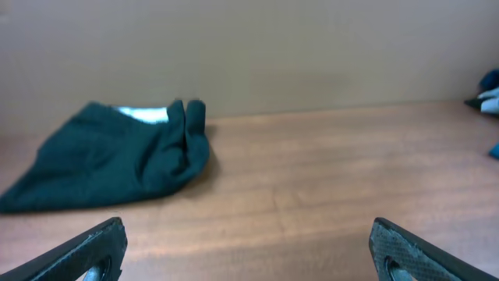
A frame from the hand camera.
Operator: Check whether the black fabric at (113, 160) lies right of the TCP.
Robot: Nope.
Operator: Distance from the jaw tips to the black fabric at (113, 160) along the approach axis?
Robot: 273 millimeters.
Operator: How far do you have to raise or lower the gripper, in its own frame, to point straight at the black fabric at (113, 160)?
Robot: 130 millimeters down.
